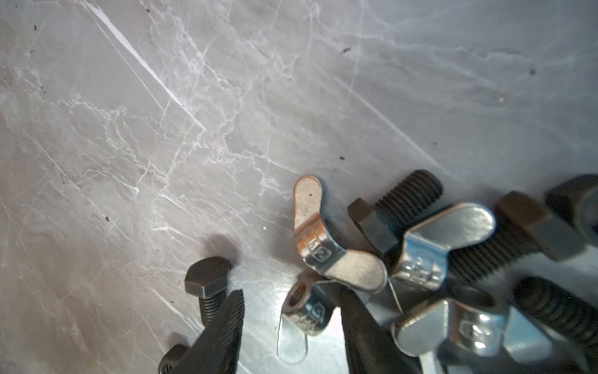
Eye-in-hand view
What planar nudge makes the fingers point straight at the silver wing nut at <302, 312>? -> Right by 0.5 centimetres / down by 0.3 centimetres
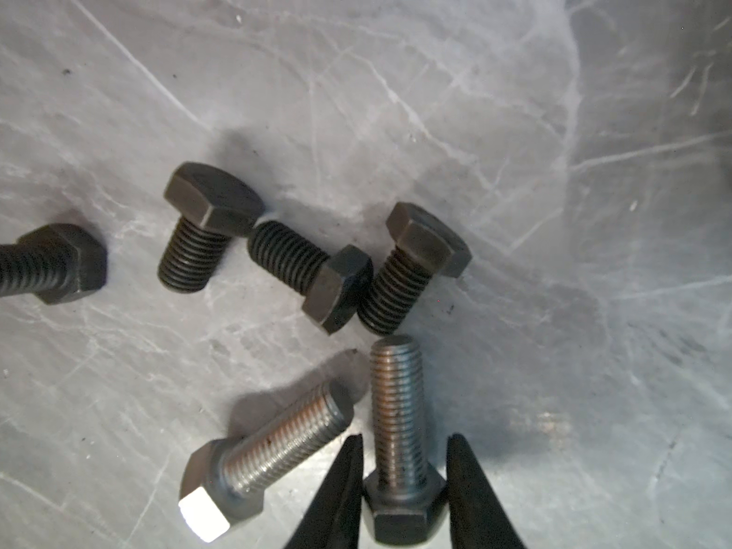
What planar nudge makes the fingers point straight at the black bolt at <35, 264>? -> Left by 10.5 centimetres / up by 4.9 centimetres
